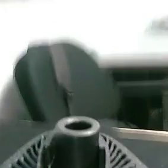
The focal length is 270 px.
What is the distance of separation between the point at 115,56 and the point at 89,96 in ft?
1.233

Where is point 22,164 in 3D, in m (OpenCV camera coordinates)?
(-0.024, 0.031, 0.103)

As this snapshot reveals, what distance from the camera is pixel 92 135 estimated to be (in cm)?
11.8

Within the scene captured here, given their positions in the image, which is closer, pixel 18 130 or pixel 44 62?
pixel 18 130

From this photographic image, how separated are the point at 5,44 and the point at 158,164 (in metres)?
0.590

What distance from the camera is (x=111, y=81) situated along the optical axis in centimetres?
108.5

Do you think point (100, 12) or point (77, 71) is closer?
point (77, 71)

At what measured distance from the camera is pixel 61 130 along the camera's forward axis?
0.392 ft

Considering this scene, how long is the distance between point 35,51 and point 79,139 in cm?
69.8

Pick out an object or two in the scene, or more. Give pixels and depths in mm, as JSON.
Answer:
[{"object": "black sleeve", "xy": [76, 161], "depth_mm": 117}]

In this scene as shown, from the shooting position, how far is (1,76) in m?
0.797

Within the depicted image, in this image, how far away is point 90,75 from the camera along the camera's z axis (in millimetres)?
969

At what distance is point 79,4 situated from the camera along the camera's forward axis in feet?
4.439

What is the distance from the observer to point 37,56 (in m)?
0.782

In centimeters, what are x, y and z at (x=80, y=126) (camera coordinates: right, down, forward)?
(-0.2, 2.1, 13.1)

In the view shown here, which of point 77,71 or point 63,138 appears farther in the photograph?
point 77,71

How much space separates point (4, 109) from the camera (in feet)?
2.606

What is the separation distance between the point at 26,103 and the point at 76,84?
0.203 metres
